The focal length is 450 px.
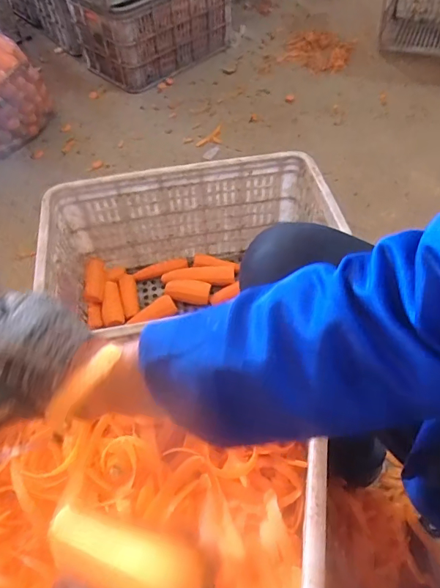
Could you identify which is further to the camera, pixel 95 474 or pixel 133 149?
pixel 133 149

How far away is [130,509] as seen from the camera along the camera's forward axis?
53.8 centimetres

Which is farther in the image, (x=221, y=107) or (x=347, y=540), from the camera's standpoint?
(x=221, y=107)

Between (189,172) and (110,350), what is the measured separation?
2.018ft

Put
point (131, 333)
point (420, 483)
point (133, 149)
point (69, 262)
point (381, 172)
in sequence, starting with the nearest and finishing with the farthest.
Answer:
point (420, 483), point (131, 333), point (69, 262), point (381, 172), point (133, 149)

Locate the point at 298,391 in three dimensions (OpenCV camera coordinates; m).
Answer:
(0.054, 0.066, 0.316)

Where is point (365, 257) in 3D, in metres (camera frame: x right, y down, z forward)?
(0.108, -0.028, 0.334)

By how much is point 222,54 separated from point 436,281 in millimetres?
1799

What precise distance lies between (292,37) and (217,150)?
0.863 metres

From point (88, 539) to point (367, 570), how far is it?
0.518m

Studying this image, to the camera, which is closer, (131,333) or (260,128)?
(131,333)

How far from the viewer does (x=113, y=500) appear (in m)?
0.564

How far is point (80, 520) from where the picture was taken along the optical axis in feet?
1.017

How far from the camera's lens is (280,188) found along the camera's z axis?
0.950 metres

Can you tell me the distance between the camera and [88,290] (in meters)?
1.019

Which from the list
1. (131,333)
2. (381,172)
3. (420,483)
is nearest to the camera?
(420,483)

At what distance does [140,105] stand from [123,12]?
0.302m

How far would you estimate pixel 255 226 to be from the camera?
1.030 metres

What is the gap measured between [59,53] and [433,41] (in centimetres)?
159.9

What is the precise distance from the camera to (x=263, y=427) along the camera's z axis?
0.334 m

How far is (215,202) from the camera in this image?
3.153 feet

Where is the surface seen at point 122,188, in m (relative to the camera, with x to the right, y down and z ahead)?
(-0.194, -0.212, 0.894)

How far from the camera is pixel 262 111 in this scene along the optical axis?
5.002ft
